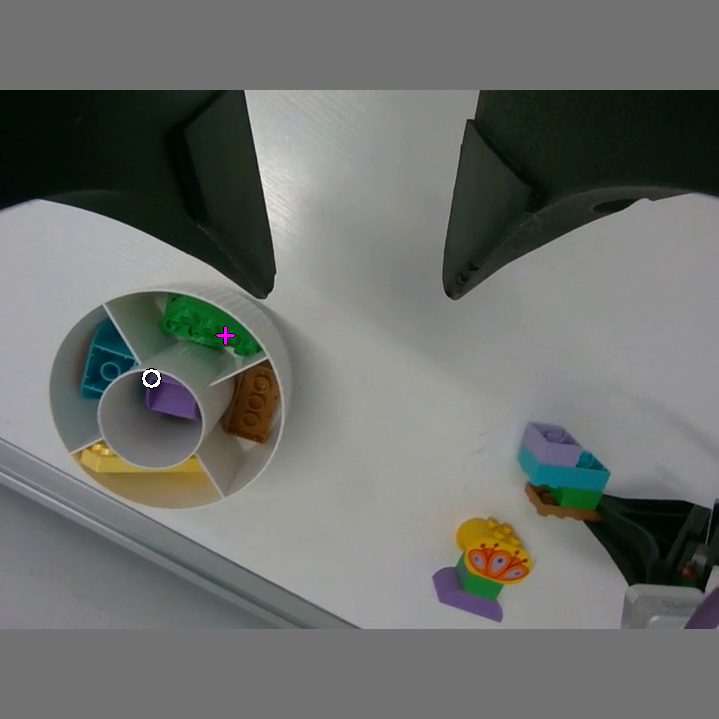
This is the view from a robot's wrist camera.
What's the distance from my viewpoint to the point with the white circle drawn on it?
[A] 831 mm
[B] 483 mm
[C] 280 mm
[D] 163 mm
[C]
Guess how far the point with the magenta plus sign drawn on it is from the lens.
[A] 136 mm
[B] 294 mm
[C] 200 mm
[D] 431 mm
[B]
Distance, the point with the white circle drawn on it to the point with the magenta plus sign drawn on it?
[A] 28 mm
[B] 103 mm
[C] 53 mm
[C]
